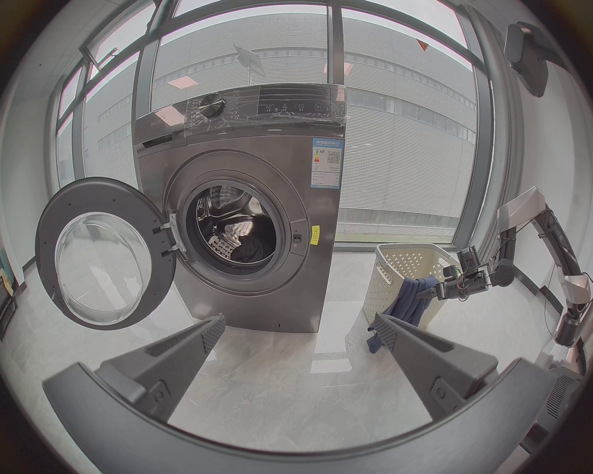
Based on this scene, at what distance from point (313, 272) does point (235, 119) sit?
439 millimetres

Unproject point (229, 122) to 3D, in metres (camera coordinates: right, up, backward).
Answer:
(-0.145, 0.248, -0.290)

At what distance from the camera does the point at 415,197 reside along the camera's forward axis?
111.4cm

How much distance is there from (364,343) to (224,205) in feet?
2.87

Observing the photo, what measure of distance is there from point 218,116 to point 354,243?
4.071ft

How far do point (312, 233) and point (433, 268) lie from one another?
701 mm

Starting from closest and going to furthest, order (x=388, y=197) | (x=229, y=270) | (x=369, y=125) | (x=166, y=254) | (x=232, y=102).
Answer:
(x=232, y=102) → (x=166, y=254) → (x=229, y=270) → (x=369, y=125) → (x=388, y=197)

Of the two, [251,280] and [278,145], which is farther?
[251,280]

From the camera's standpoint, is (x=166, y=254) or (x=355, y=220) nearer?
(x=166, y=254)

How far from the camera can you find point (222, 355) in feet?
1.68

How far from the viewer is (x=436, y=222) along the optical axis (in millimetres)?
1219

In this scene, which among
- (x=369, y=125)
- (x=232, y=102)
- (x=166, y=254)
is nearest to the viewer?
(x=232, y=102)

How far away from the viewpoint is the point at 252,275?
1.592 feet

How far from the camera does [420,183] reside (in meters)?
1.05

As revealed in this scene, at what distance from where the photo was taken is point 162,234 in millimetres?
381

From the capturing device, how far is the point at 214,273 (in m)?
0.50

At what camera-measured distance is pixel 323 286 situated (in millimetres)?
487

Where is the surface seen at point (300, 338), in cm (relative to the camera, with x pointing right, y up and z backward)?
(1.7, -43.6, -60.9)

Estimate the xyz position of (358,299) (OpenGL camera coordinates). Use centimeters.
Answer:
(34.0, -34.6, -81.0)

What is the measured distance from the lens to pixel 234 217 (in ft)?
2.29

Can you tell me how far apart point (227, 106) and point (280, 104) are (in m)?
0.12

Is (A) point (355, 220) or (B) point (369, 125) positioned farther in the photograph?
(A) point (355, 220)

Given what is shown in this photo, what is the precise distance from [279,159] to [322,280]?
0.36 meters
